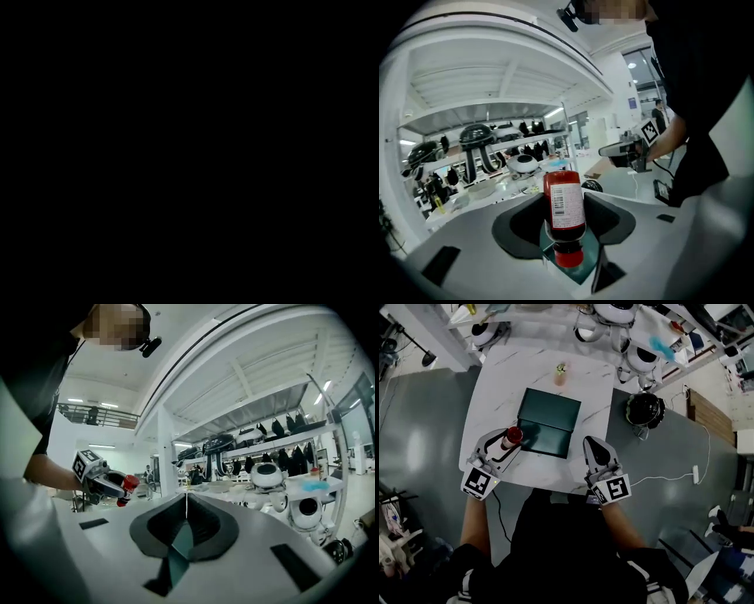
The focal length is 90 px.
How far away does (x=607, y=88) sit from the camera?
2673mm

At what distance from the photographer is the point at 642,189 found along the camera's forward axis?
4.089ft

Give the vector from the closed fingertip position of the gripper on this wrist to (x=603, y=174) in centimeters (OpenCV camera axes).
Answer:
(107.3, 62.7, 220.0)

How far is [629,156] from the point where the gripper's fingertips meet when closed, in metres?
0.233

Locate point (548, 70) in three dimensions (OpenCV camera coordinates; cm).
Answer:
(-34.0, -166.2, 144.0)

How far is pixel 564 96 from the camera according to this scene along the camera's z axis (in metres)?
2.762

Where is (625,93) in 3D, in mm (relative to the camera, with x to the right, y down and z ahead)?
(2402, -2263, 2713)

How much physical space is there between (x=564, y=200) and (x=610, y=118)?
3978 millimetres

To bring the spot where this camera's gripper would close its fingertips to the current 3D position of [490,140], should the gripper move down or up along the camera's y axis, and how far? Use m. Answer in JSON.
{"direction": "up", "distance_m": 0.135}

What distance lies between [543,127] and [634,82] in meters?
3.863

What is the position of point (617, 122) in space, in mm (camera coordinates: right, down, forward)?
(2223, -1168, 3270)

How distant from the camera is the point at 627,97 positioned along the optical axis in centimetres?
270.9

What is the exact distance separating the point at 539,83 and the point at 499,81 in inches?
38.07

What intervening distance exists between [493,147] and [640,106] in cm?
429.1

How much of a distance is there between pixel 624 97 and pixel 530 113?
3645mm

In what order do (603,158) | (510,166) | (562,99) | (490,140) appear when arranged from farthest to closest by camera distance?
(603,158) → (562,99) → (510,166) → (490,140)

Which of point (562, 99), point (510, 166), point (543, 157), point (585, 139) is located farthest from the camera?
point (585, 139)

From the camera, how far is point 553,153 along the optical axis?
5.568 ft

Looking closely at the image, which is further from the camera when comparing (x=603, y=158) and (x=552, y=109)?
(x=603, y=158)

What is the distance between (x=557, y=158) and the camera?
1.359 metres

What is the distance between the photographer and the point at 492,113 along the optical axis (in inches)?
30.85

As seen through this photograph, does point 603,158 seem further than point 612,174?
Yes

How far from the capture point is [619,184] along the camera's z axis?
1.633 meters

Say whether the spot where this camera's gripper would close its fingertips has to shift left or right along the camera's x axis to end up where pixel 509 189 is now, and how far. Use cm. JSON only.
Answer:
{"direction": "left", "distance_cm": 50.0}

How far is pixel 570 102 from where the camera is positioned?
371.2 cm

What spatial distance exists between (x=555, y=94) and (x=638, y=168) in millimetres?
3168

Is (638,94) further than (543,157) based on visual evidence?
Yes
